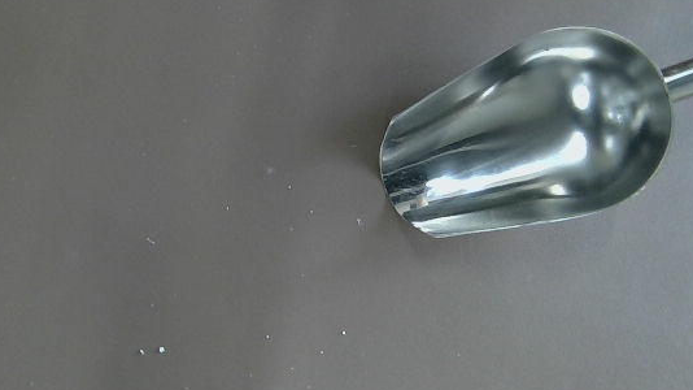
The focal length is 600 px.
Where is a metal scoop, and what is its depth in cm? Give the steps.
Position in the image: (522, 135)
Endpoints: (380, 152), (671, 107)
Apparent size = √((671 − 380)² + (152 − 107)²) = 294 px
Physical size ≈ 15.6 cm
Distance = focal length × physical size / apparent size = 600 × 15.6 / 294 = 31.8 cm
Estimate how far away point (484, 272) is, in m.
0.34
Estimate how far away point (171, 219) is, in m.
0.34
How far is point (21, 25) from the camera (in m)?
0.35
